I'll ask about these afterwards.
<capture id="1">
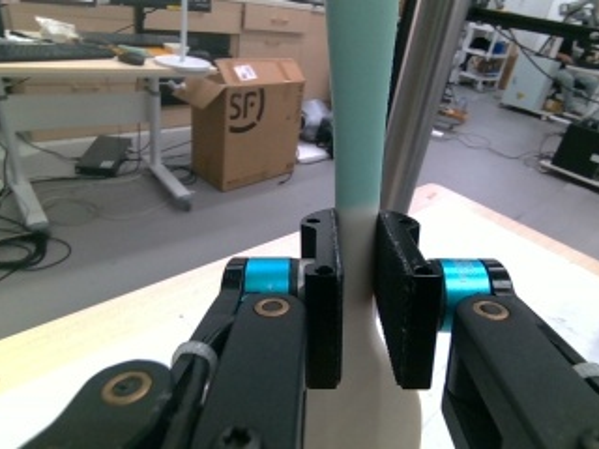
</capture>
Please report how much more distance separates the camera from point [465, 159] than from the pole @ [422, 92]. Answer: 2.97 m.
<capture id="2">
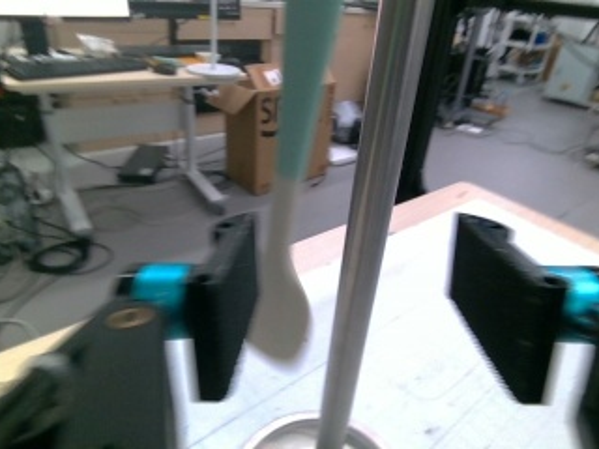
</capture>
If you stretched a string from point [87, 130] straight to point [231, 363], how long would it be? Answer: 2.02 m.
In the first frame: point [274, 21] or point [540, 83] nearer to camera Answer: Point [274, 21].
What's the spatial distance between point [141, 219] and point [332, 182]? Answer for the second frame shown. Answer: 1.05 m.
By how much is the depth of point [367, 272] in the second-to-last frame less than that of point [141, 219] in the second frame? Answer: 1.76 m.
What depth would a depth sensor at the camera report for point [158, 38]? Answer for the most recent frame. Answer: 2.08 m.
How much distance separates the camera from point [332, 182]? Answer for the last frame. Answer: 2.34 m.
